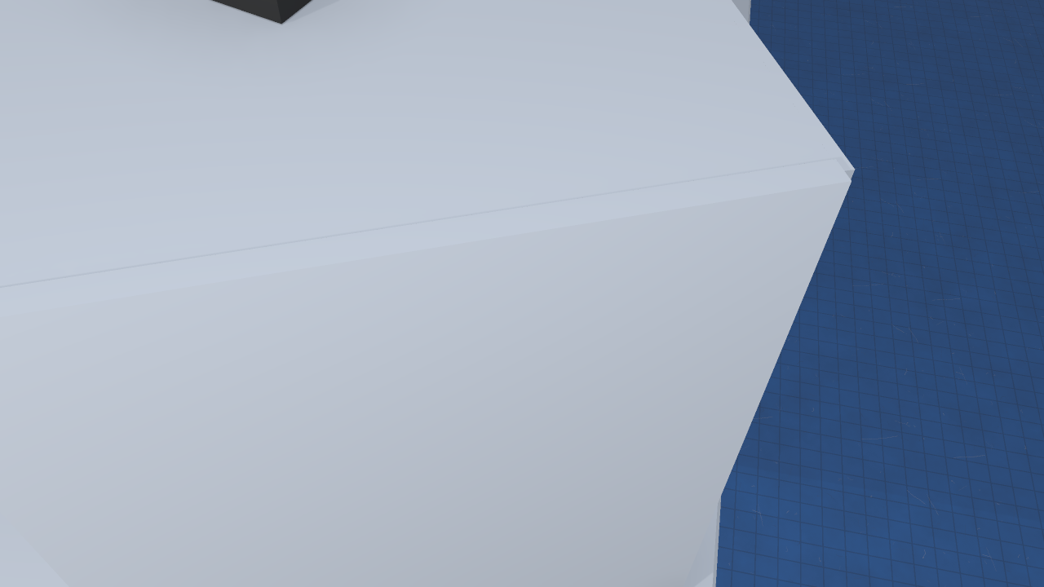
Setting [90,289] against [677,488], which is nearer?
[90,289]

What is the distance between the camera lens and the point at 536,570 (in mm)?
374

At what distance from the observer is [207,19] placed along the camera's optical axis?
0.893 feet

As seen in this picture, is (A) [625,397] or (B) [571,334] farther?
(A) [625,397]

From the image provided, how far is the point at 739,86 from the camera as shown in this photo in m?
0.26

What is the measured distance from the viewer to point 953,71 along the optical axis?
6.188ft

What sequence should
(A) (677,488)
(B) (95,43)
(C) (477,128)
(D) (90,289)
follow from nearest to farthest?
(D) (90,289) → (C) (477,128) → (B) (95,43) → (A) (677,488)

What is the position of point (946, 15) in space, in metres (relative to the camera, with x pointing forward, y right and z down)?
(2.030, 0.978, -0.641)

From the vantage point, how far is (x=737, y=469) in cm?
124.7

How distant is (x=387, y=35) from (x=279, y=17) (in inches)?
1.32

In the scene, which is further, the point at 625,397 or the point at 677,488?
the point at 677,488

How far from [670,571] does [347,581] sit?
0.517 ft

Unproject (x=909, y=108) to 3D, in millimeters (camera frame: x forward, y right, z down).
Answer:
(1799, 792, -379)

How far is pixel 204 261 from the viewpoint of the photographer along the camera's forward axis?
0.21 meters

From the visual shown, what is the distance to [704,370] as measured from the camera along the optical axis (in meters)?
0.28

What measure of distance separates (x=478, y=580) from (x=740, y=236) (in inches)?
7.96

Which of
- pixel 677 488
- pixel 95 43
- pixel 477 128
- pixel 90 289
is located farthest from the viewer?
pixel 677 488

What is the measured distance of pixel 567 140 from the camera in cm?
23.9

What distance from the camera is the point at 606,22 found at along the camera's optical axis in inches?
10.89

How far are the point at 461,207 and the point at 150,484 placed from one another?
0.13 metres

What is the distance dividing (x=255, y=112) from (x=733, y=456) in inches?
8.38

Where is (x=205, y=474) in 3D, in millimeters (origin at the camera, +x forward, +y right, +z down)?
(260, -93, 53)

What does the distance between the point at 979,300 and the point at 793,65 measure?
67.7 cm
